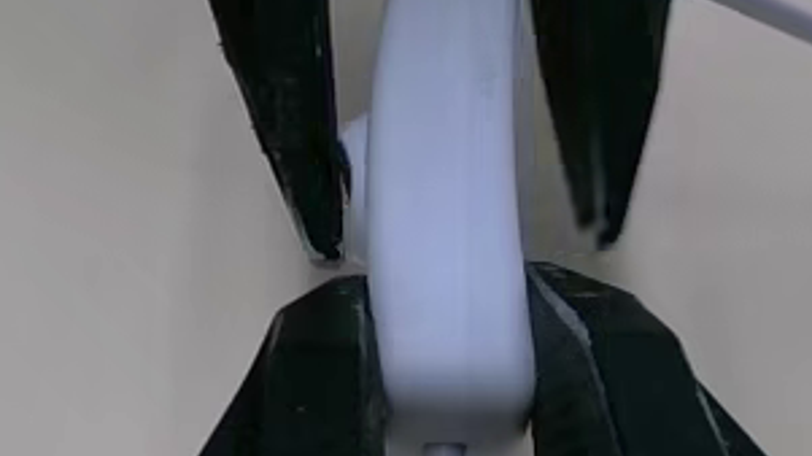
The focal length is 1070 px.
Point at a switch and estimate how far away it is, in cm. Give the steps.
Position in the image: (443, 211)
Opposite edges: (362, 209), (516, 206)
Apparent size = √((516 - 362)² + (209 - 206)²) = 154 px
Actual size ≈ 1.3 cm
Distance from the camera = focal length × actual size / apparent size = 1070 × 1.3 / 154 = 9.0 cm
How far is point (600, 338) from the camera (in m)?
0.077
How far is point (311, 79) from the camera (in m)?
0.125
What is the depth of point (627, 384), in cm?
7.2
